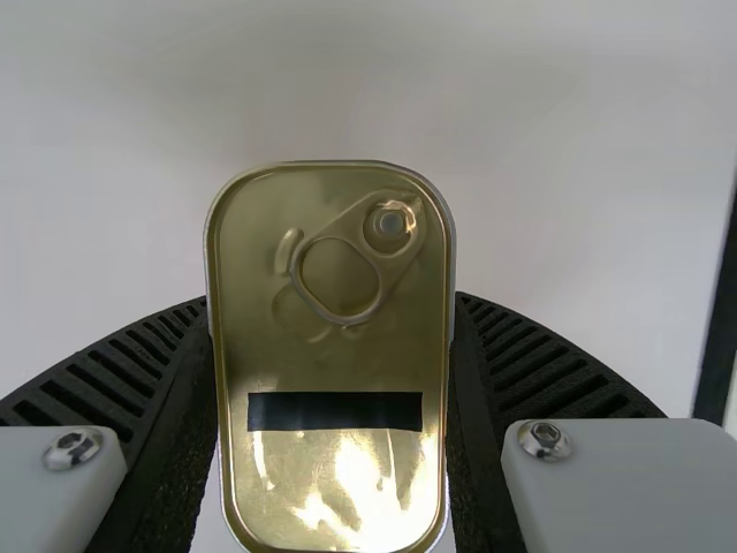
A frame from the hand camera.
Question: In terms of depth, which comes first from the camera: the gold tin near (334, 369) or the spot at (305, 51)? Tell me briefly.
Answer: The gold tin near (334, 369) is nearer.

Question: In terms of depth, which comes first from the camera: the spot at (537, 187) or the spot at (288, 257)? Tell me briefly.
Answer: The spot at (288, 257) is nearer.

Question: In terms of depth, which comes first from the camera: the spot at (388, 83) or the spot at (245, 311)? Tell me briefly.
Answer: The spot at (245, 311) is nearer.

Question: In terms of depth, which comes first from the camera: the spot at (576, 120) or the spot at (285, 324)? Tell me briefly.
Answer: The spot at (285, 324) is nearer.

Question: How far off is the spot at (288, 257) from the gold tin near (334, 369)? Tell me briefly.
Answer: Roughly 27 millimeters.

